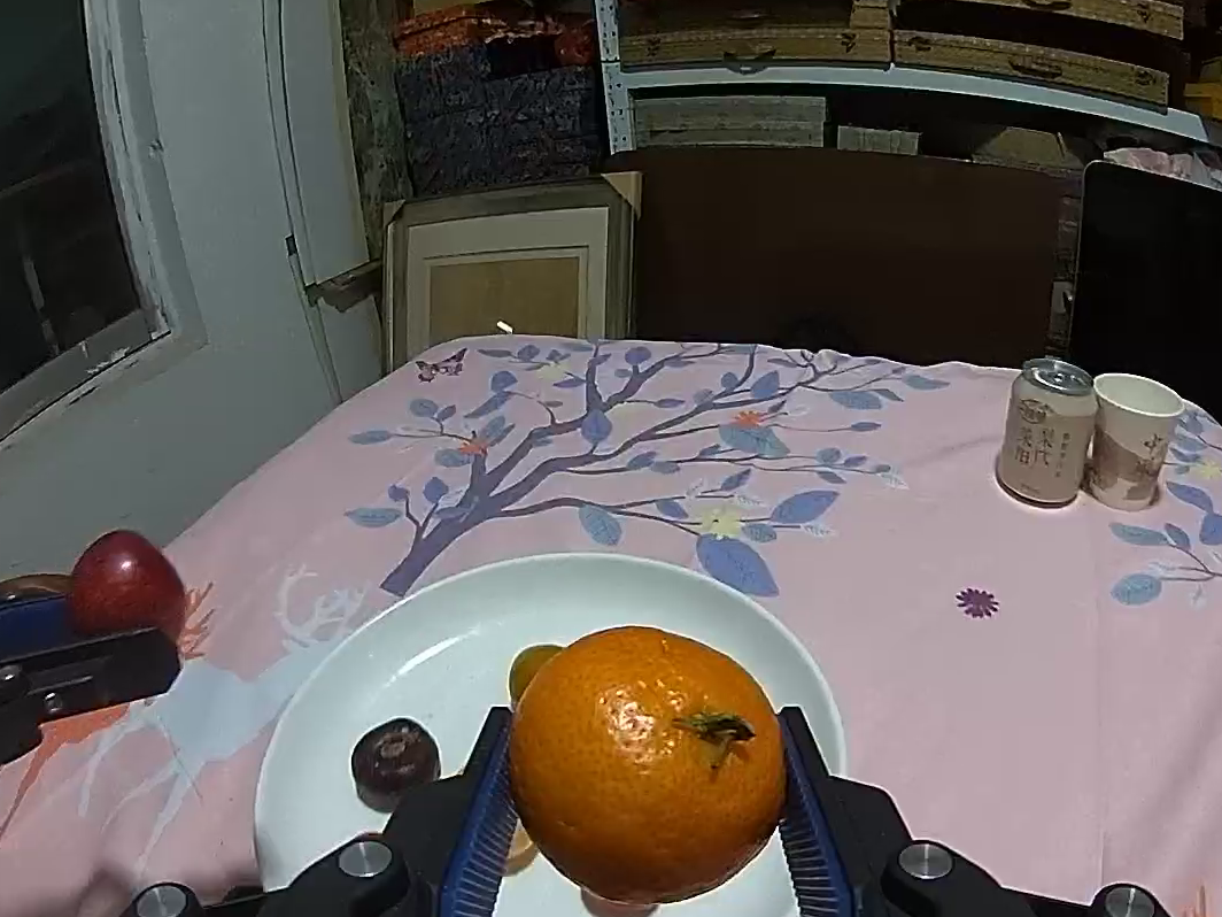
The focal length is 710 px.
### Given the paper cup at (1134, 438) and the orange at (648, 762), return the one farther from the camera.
Probably the paper cup.

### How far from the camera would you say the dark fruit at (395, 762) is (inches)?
About 11.4 in.

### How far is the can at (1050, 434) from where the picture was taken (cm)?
Looks like 42.0 cm.

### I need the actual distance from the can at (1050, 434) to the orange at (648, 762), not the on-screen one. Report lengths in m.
About 0.436 m apart.

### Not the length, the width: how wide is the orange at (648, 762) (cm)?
I'd say 4.2 cm.

